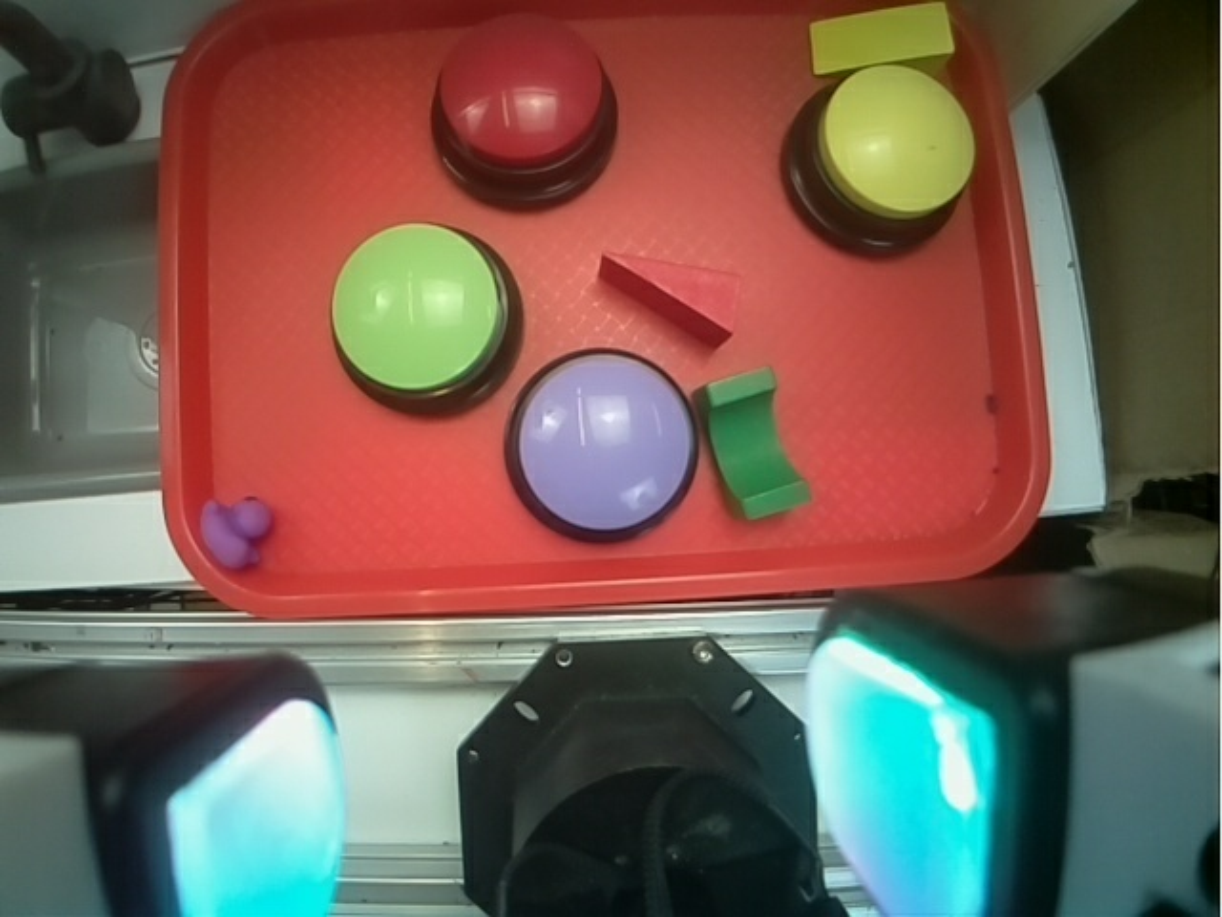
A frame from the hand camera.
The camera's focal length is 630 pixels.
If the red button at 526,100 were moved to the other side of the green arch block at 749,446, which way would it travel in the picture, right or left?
Right.
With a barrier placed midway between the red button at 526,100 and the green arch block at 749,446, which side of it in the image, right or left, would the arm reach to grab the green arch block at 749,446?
Right.
